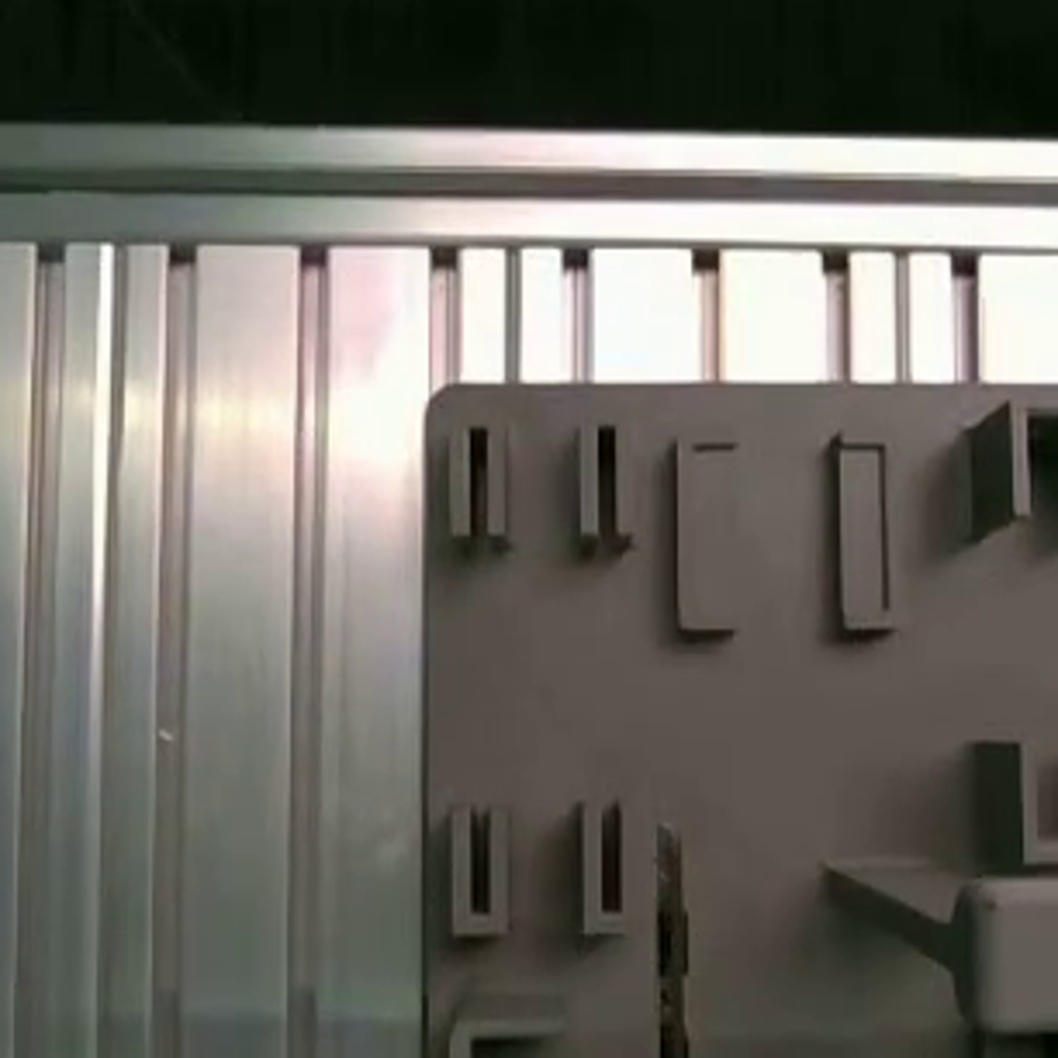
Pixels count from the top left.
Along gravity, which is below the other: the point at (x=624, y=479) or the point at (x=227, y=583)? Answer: The point at (x=227, y=583) is lower.
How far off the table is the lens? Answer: It's 41 cm up.
